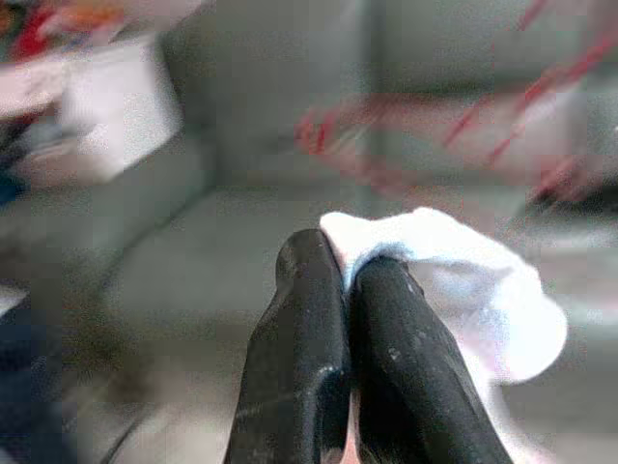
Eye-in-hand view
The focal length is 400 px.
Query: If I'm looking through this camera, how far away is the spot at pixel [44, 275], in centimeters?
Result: approx. 93.4 centimeters
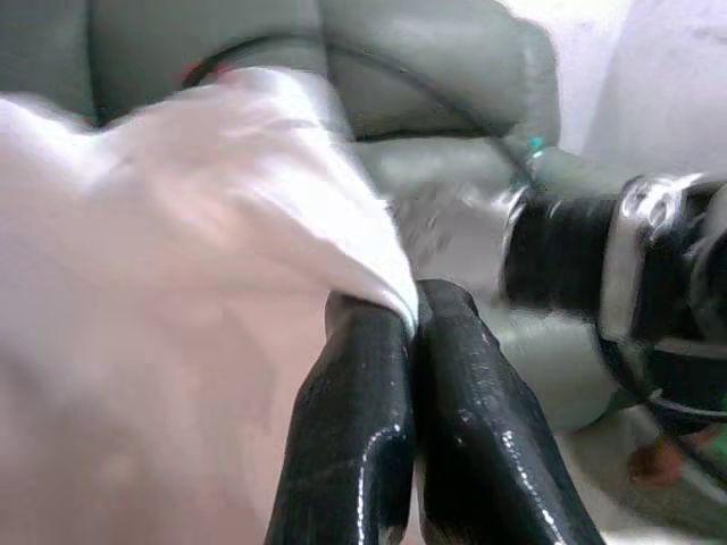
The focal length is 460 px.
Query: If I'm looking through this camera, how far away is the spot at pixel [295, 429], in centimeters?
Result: approx. 6.0 centimeters
